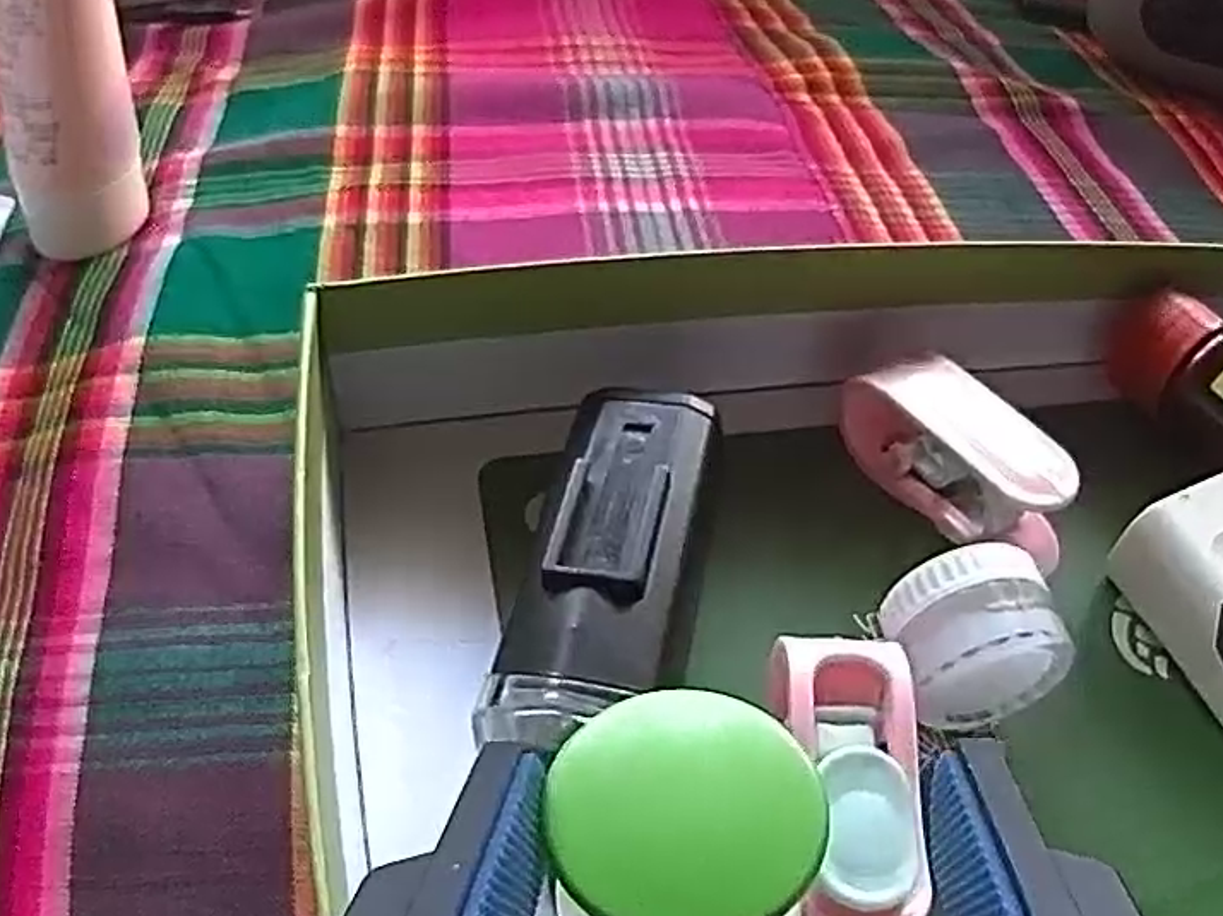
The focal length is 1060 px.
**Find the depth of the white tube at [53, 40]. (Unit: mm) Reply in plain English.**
Along the camera's viewing axis, the white tube at [53, 40] is 174 millimetres out.

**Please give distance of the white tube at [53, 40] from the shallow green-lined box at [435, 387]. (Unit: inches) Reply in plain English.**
Measured in 3D, the distance from the white tube at [53, 40] to the shallow green-lined box at [435, 387] is 4.7 inches.

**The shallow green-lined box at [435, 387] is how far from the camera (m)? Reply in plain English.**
The shallow green-lined box at [435, 387] appears at a camera distance of 0.187 metres.

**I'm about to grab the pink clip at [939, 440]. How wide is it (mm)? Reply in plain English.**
For the pink clip at [939, 440], the width is 25 millimetres.

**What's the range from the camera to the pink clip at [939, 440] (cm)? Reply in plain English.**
Seen from the camera, the pink clip at [939, 440] lies at a depth of 18.1 centimetres.

